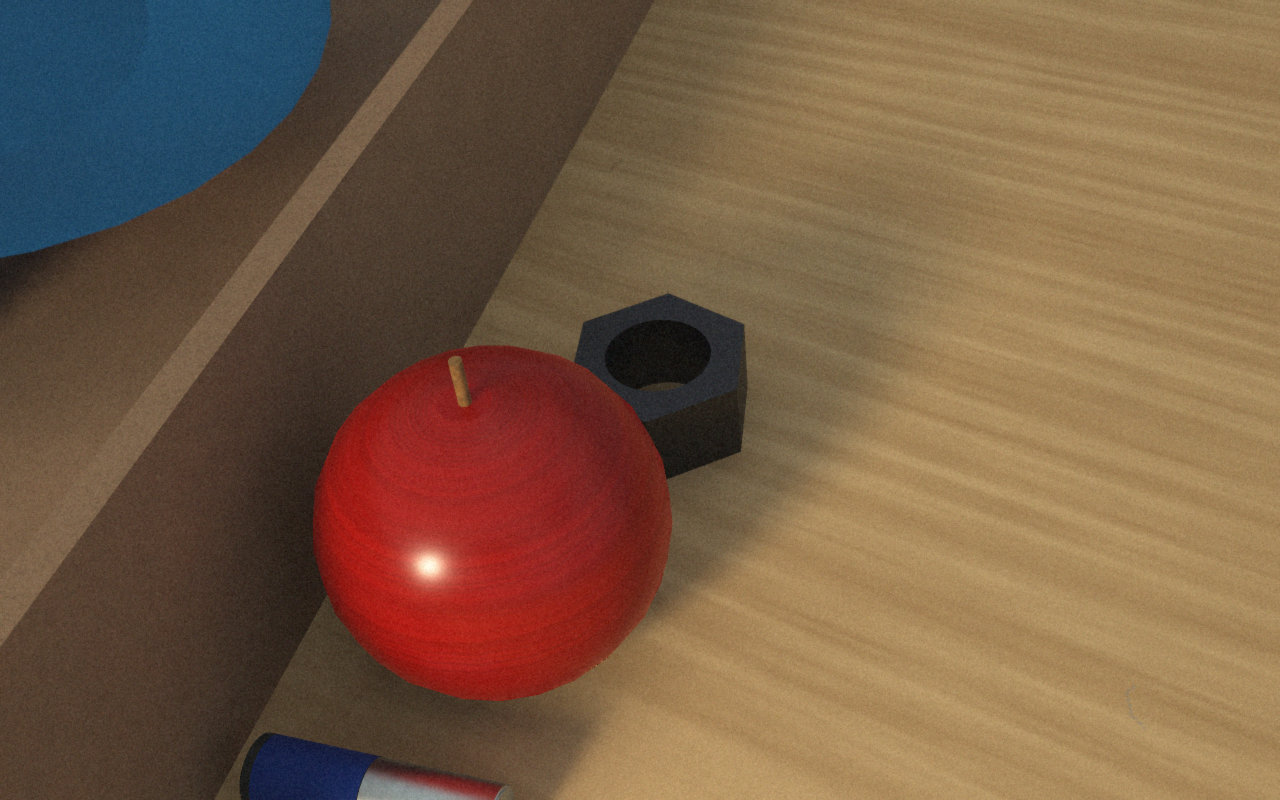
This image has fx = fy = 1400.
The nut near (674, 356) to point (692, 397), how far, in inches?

1.2 inches

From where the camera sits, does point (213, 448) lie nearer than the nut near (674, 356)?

Yes

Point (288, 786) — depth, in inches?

10.2 inches

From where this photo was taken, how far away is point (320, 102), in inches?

17.8 inches

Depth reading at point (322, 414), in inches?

11.6 inches

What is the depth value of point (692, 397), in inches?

12.3 inches

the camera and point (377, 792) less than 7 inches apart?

No

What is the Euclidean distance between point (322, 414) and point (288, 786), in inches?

3.0 inches

